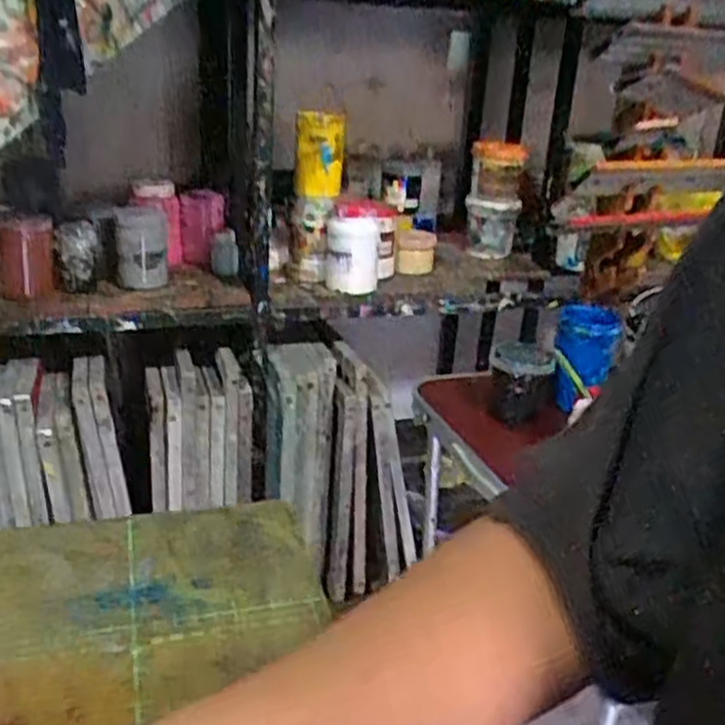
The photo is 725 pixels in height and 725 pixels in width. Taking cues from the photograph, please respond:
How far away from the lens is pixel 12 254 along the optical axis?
1.233 m

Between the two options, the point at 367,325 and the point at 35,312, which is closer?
the point at 35,312

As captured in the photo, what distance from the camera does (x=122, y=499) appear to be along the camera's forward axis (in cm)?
137.6

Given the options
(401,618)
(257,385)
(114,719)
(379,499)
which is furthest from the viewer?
(379,499)

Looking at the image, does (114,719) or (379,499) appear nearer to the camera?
(114,719)

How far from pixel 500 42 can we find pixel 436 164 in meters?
0.303

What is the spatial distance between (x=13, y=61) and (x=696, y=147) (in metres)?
1.138

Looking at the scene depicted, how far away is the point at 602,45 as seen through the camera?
52.34 inches

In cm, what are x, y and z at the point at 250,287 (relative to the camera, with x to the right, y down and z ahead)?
(-19.9, -13.3, 137.5)

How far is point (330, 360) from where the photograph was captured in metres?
1.409

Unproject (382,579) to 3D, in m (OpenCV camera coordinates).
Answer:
(0.043, 0.463, 1.644)

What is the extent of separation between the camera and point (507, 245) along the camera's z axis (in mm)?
1617

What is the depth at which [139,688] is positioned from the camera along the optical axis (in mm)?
349

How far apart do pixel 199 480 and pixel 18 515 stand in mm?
313

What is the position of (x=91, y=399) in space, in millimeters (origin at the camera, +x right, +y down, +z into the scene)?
(-444, 60, 1264)

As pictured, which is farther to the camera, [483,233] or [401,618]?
[483,233]

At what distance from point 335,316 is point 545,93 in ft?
2.096

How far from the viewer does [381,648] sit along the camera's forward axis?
28.2cm

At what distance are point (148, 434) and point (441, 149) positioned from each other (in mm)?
925

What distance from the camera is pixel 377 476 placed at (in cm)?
152.5

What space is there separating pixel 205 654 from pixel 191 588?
46mm

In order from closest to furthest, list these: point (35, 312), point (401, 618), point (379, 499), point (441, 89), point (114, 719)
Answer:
point (401, 618) < point (114, 719) < point (35, 312) < point (379, 499) < point (441, 89)

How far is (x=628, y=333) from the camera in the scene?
1.145 metres
